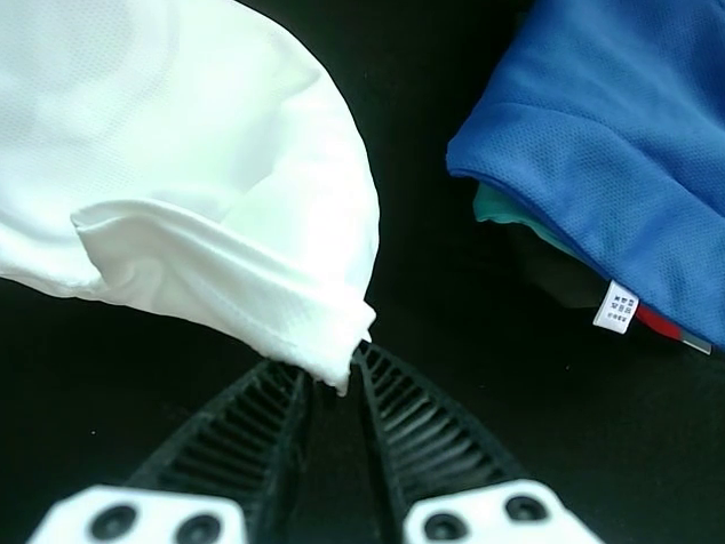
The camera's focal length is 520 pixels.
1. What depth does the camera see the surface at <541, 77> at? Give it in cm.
Around 19.9cm
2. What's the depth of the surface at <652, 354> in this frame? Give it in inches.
Around 11.7in
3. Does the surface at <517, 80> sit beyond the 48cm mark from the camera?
No
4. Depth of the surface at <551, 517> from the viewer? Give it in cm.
Around 7.5cm
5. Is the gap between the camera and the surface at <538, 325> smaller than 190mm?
No
